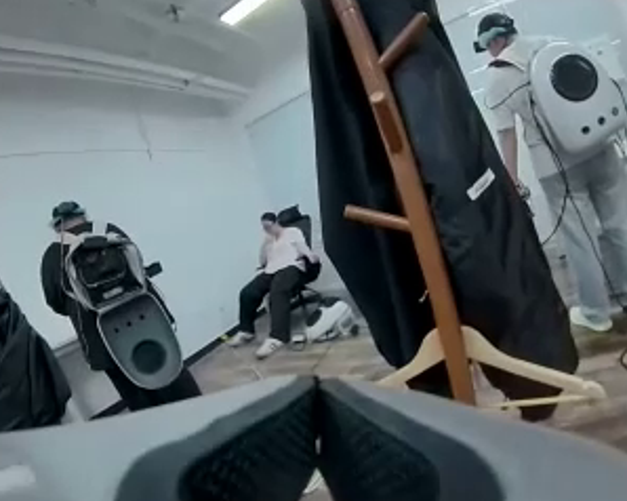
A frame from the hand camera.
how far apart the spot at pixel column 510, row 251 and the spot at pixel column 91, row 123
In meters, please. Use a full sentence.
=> The Euclidean distance from the spot at pixel column 510, row 251 to the spot at pixel column 91, row 123 measures 3.476 m.
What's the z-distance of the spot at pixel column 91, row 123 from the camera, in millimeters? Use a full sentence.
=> The spot at pixel column 91, row 123 is at a depth of 2566 mm.
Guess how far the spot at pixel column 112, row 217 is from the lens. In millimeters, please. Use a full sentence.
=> The spot at pixel column 112, row 217 sits 2628 mm from the camera.
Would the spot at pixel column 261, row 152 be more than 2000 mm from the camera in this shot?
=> yes
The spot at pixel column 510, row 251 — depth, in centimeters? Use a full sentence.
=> The distance from the camera to the spot at pixel column 510, row 251 is 39.0 cm.
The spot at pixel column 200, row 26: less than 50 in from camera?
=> no
